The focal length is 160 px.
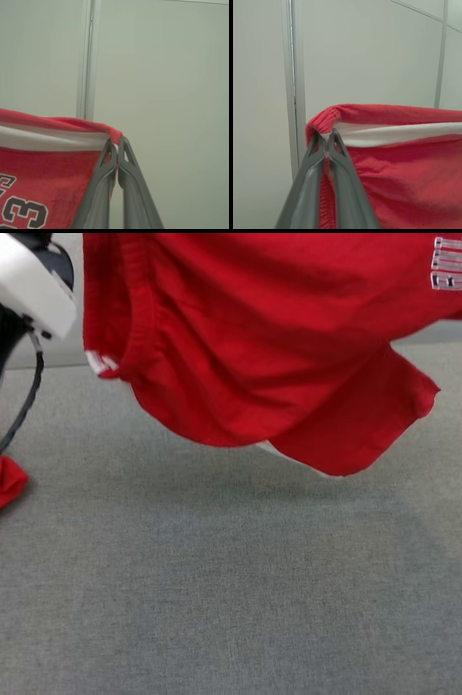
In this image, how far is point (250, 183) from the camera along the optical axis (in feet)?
1.645

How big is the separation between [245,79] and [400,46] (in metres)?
0.792

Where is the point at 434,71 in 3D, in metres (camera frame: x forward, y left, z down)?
(1.141, -0.591, -0.295)

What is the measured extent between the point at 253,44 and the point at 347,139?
1.660 ft

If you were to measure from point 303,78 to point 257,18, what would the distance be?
0.761 feet

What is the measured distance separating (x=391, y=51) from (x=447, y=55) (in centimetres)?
40.8

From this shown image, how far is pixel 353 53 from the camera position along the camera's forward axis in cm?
71.0

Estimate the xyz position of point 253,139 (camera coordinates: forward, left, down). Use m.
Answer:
(0.494, 0.320, 0.087)

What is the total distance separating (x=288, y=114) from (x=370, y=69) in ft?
1.489

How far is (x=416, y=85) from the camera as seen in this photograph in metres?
1.039

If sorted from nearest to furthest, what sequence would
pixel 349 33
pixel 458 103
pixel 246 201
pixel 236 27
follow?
1. pixel 236 27
2. pixel 246 201
3. pixel 349 33
4. pixel 458 103

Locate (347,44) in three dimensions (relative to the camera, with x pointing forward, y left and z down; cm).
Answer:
(68.2, 0.4, -29.9)

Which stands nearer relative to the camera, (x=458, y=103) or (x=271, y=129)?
(x=271, y=129)

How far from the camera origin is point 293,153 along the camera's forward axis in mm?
597

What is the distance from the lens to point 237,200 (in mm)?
479

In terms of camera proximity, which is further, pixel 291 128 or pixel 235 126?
pixel 291 128

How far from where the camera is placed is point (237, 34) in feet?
1.421

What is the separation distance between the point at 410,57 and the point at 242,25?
85.9 centimetres

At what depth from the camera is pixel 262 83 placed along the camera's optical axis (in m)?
0.492

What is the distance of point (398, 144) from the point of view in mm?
157

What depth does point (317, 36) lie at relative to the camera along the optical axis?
1.951ft

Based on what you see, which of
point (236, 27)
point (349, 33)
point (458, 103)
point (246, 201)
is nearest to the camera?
point (236, 27)

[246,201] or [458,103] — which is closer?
[246,201]
